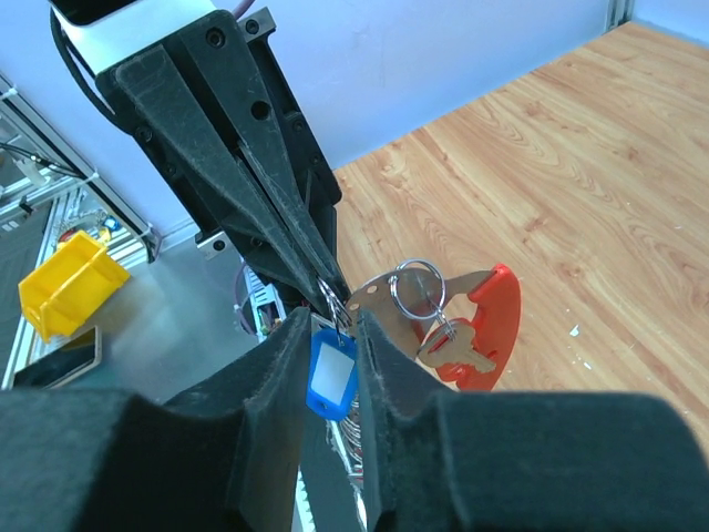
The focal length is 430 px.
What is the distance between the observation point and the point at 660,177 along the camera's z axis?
568mm

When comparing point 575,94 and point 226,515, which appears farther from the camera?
point 575,94

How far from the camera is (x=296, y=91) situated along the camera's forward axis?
2.470 ft

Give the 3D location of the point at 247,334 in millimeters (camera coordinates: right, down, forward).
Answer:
(-151, 103, 630)

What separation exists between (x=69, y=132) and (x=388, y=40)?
0.546 metres

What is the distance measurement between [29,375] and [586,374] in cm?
82.5

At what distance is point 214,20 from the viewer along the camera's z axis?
16.3 cm

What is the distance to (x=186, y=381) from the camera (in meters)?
0.608

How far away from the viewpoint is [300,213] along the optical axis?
159 millimetres

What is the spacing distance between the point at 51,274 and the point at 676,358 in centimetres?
95.2

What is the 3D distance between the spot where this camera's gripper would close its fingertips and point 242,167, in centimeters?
6.9

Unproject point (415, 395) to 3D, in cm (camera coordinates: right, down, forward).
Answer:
(1.2, 2.4, 7.8)

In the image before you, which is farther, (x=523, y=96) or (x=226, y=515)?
(x=523, y=96)

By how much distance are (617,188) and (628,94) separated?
0.711 feet

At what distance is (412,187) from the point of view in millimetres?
711

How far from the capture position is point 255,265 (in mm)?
206

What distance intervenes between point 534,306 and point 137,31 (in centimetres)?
48.3

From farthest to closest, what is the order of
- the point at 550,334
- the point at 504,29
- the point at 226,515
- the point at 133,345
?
the point at 504,29 → the point at 133,345 → the point at 550,334 → the point at 226,515

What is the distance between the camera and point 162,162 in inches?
7.43

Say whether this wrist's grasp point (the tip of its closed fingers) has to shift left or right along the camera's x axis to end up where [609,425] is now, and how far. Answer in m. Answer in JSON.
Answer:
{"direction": "right", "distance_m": 0.026}

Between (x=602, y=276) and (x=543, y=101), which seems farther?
(x=543, y=101)

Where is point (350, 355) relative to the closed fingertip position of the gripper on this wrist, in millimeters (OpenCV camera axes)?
(6, 14, 9)

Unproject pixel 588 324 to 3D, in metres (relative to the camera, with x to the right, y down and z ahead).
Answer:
(0.267, 0.068, 0.480)

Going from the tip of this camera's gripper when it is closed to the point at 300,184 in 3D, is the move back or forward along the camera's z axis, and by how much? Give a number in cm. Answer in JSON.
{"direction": "forward", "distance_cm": 4.7}

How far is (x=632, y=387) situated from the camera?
0.427 meters

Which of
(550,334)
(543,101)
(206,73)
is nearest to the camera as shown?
(206,73)

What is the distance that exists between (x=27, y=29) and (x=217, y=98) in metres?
0.614
